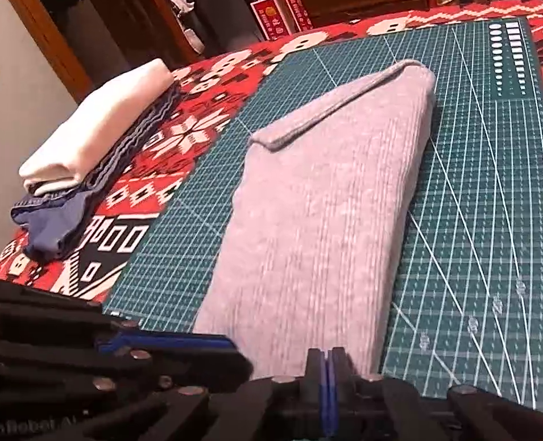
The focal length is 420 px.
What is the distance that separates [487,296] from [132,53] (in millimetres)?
2741

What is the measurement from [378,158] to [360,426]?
15.7 cm

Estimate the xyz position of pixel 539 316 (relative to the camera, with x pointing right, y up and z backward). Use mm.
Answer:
(113, -39, -150)

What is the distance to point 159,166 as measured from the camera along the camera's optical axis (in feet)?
1.45

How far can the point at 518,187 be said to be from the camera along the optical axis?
0.20 m

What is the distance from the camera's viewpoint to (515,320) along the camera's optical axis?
0.15m

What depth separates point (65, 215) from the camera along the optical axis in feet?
1.35

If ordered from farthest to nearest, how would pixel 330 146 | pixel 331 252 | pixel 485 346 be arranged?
1. pixel 330 146
2. pixel 331 252
3. pixel 485 346

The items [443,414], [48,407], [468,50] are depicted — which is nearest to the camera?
[443,414]

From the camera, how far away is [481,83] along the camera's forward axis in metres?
0.30

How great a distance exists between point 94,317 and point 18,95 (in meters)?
1.45

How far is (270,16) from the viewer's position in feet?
5.58

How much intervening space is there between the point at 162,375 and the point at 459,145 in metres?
0.22

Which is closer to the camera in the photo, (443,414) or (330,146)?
(443,414)

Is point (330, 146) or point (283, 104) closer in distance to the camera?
point (330, 146)

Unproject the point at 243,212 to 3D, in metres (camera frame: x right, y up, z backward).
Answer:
(-0.016, 0.004, -0.240)

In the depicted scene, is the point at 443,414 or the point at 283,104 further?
the point at 283,104

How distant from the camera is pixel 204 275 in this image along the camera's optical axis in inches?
10.72

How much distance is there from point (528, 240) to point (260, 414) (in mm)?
163

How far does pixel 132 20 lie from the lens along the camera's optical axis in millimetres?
2250

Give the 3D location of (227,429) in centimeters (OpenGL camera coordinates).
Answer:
(-0.9, -4.0, -7.4)

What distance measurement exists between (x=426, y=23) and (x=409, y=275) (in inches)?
15.32

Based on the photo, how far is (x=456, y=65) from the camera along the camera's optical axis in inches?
13.21
